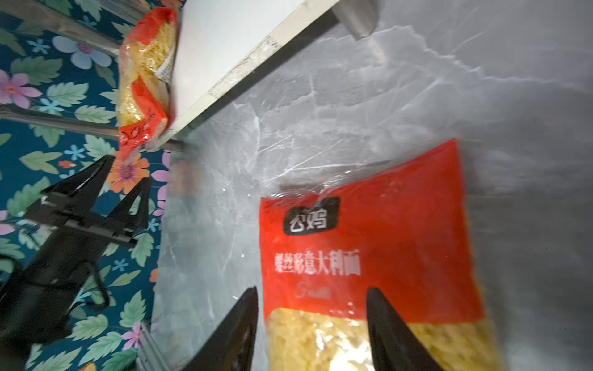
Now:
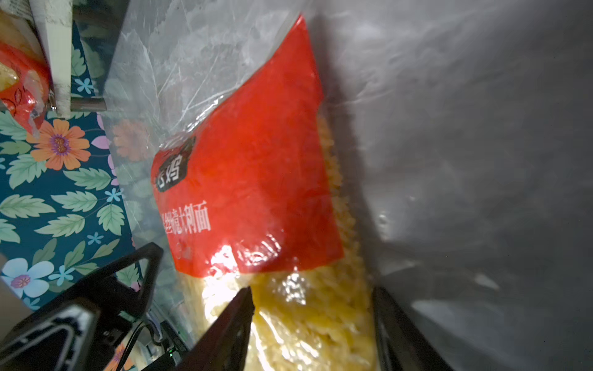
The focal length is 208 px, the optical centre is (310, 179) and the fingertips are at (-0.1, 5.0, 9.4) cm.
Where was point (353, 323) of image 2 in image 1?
out of view
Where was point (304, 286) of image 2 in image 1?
[449, 339]
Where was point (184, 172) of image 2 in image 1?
[335, 224]
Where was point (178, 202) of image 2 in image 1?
[319, 247]
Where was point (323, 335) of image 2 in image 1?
out of view
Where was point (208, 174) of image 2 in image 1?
[365, 230]
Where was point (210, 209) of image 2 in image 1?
[362, 257]
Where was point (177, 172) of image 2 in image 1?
[323, 222]
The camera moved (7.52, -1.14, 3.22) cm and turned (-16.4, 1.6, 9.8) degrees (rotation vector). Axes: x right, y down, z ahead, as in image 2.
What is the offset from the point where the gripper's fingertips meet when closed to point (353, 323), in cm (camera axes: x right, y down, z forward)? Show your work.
Same point in image 1: out of view, so can't triangulate
Depth by eye ≈ 8.3 cm
Right of the camera ≈ 1.7 cm
Down from the camera ≈ 5.4 cm
From the fingertips = (right, down, depth) - fingertips = (1.7, 5.4, 8.3) - (-0.1, 5.0, 9.4) = (1.8, 0.4, -1.1) cm
Would the fingertips close on that exact spot? yes
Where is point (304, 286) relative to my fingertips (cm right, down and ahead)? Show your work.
Same point in image 1: (449, 339)
Lens distortion: small
Corrected for the turn = (449, 339) rotated by (16.4, -1.6, -9.8) degrees = (439, 238)
Shift in x = 439 - 304 = 135 px
Pixels from centre = 439 - 310 = 129 px
Depth = (focal length × move right - pixels from centre × move ahead) / shift = (208 × 7.52 - 129 × 3.22) / 135 = (1564.16 - 415.38) / 135 = 1148.78 / 135 = 8.5 cm
Right of the camera ≈ -0.2 cm
Down from the camera ≈ 4.1 cm
From the fingertips = (right, down, depth) - fingertips = (-0.2, 4.1, 8.5) - (-0.1, 5.0, 9.4) = (-0.1, -0.9, -0.9) cm
Would the fingertips close on that exact spot? maybe
